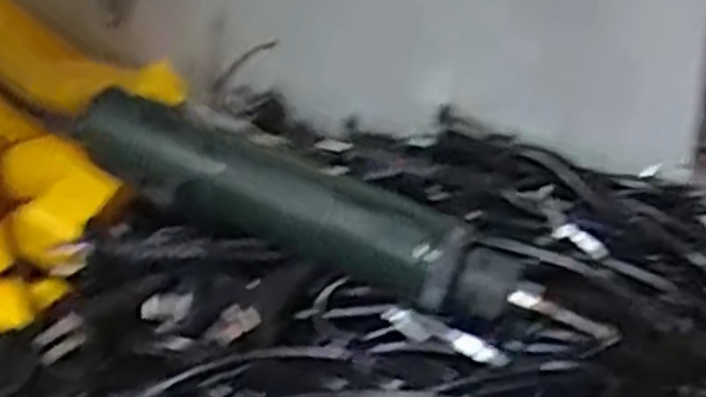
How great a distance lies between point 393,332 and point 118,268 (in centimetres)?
13.1

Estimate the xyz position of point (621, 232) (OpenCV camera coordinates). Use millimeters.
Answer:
(136, 17, 479)

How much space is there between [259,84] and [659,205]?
0.801ft

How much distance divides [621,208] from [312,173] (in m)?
0.171

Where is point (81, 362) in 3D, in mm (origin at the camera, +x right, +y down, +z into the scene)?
(-122, 74, 424)

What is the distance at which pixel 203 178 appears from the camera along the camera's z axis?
1.388ft

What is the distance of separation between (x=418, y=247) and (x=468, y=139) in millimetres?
125

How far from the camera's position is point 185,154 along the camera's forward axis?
429 millimetres

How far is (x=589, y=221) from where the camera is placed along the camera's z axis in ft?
1.571

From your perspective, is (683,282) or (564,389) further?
(683,282)

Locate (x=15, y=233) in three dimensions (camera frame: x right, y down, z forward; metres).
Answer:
(-0.169, 0.018, 0.472)

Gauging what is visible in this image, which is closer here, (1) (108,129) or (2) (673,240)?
(1) (108,129)

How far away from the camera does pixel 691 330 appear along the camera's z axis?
0.438 m

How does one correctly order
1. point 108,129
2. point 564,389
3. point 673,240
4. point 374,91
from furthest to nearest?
point 374,91
point 673,240
point 108,129
point 564,389

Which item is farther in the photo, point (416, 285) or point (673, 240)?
point (673, 240)

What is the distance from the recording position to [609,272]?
17.97 inches

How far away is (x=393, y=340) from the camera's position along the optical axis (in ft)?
1.408

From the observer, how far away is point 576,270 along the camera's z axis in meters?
0.453

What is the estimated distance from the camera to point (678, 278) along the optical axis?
467 millimetres

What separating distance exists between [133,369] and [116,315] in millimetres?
27

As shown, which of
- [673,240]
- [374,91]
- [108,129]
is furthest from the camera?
[374,91]

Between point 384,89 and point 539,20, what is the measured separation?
0.129 metres

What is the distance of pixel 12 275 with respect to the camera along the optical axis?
471 millimetres
